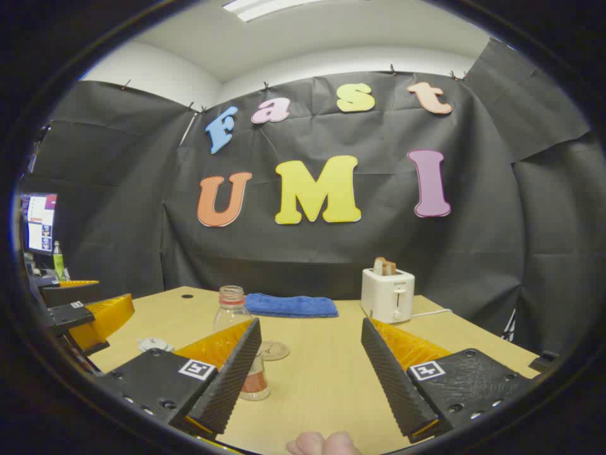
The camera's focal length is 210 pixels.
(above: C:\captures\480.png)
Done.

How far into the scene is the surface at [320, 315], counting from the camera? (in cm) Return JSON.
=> {"estimate_cm": 60.0}
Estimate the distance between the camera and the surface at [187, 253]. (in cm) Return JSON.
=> {"estimate_cm": 100.6}
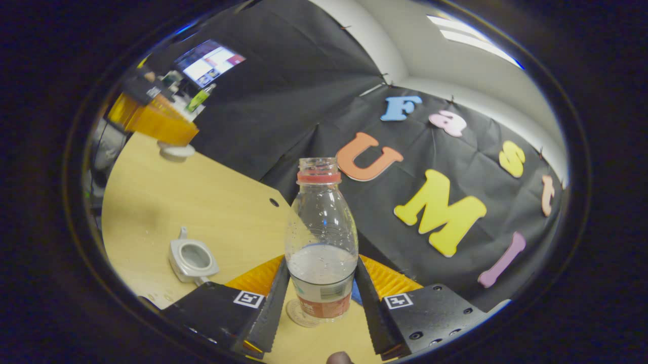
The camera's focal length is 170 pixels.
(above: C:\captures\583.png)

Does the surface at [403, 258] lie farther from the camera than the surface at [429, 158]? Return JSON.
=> {"estimate": false}
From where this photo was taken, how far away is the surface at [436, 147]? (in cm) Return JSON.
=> {"estimate_cm": 72.8}
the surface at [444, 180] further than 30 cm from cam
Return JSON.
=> {"estimate": true}
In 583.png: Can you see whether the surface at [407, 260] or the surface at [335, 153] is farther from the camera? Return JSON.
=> {"estimate": "surface at [335, 153]"}
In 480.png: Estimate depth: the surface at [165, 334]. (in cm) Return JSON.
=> {"estimate_cm": 38.5}
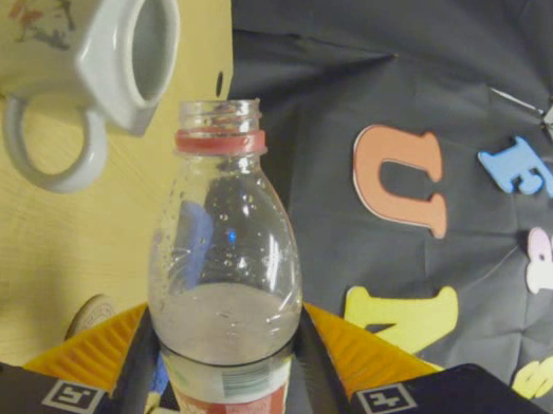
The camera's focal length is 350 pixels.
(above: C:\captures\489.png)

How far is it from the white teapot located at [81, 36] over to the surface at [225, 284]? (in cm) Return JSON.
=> {"estimate_cm": 9.7}
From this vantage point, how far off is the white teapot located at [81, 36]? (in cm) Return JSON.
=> {"estimate_cm": 7.3}
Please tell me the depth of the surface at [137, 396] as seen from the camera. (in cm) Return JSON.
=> {"estimate_cm": 8.5}
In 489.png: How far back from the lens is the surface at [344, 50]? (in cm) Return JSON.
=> {"estimate_cm": 101.4}
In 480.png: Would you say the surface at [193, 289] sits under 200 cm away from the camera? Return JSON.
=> {"estimate": true}
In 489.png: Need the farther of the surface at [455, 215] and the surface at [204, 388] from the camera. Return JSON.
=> {"estimate": "surface at [455, 215]"}
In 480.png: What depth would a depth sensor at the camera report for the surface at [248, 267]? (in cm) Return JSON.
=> {"estimate_cm": 87.3}
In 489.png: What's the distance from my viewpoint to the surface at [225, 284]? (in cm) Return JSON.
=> {"estimate_cm": 10.5}
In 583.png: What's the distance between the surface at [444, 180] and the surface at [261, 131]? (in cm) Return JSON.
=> {"estimate_cm": 111.0}
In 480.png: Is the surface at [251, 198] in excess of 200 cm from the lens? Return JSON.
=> {"estimate": false}
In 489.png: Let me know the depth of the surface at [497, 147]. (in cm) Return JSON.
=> {"estimate_cm": 105.1}
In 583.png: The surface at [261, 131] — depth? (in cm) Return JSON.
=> {"estimate_cm": 95.5}
